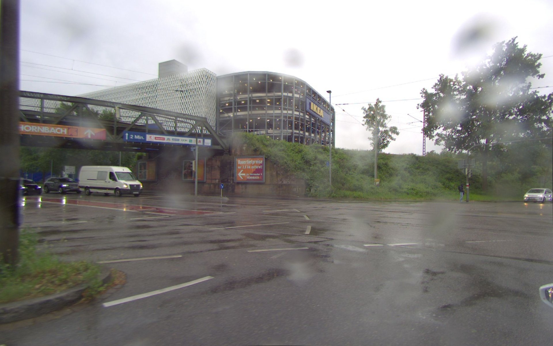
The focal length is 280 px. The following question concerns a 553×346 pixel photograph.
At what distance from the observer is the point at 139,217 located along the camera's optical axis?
11062mm

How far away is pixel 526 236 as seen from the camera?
793cm

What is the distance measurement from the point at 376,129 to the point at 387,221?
2965cm

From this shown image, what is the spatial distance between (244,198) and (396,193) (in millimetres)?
16066

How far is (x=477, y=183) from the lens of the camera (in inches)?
1766

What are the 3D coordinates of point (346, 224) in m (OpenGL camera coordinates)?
(2.32, -1.63, -9.71)

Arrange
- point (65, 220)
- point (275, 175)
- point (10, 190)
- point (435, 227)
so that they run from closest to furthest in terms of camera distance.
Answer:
1. point (10, 190)
2. point (435, 227)
3. point (65, 220)
4. point (275, 175)

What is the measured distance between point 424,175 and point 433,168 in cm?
568

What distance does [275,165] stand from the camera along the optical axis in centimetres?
3023

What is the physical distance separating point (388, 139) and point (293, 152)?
13.3m

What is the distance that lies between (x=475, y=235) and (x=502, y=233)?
0.97 m

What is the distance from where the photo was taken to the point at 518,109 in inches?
1554

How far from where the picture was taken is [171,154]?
39.2m

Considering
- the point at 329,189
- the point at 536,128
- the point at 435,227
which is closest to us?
the point at 435,227

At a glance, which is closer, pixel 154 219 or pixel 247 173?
pixel 154 219

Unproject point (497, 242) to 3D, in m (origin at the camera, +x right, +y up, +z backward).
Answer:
(5.59, -1.64, -7.23)

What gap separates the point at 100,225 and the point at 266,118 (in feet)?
190

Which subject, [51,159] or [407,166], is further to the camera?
[51,159]

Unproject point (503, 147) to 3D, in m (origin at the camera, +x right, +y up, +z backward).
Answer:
(28.03, 3.34, -35.43)

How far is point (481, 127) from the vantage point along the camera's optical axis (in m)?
38.1

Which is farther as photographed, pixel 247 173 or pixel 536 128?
pixel 536 128

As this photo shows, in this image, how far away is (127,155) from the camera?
57489mm

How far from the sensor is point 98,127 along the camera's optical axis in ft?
90.3
